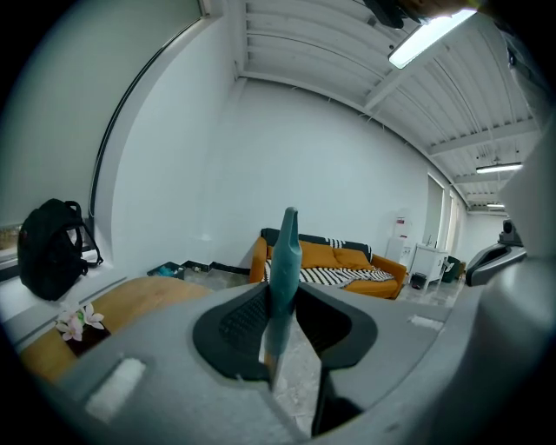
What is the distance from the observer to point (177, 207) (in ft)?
3.32

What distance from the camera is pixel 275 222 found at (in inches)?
61.28

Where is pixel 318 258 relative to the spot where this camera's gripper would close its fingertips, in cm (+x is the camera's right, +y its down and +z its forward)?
(39.4, 32.7, 116.2)

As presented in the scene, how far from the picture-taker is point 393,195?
5.761 feet

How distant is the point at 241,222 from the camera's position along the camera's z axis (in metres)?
1.50

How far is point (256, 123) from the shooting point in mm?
1416

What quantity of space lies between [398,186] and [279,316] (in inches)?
107.53

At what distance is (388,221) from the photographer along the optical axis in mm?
1770

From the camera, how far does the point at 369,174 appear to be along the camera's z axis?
1674mm

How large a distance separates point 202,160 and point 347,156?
183.3 cm

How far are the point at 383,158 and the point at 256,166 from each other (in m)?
2.01

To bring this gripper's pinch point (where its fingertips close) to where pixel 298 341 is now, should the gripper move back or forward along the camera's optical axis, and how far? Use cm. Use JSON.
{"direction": "forward", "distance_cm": 65.1}

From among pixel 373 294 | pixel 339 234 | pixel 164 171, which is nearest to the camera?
pixel 164 171

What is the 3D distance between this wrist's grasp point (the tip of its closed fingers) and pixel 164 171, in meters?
1.14

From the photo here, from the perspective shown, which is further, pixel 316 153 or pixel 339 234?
pixel 339 234

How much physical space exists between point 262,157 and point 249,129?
41.0cm

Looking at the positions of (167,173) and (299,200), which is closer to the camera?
(167,173)

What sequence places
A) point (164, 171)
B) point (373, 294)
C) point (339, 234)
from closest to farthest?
point (164, 171) < point (373, 294) < point (339, 234)

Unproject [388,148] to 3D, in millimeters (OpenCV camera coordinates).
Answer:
(1886, -1248, 1691)

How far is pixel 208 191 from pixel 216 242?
23.82 inches

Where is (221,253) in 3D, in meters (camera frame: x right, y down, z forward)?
(-0.685, 0.394, 1.502)

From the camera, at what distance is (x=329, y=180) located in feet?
5.25

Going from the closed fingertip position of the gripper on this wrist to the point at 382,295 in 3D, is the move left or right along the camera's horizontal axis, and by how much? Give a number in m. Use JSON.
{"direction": "right", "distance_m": 1.037}

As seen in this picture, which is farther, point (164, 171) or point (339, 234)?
point (339, 234)

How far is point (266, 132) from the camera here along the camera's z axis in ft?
4.74

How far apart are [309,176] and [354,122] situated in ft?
4.00

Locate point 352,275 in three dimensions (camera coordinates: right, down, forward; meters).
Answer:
(0.742, 0.546, 1.171)
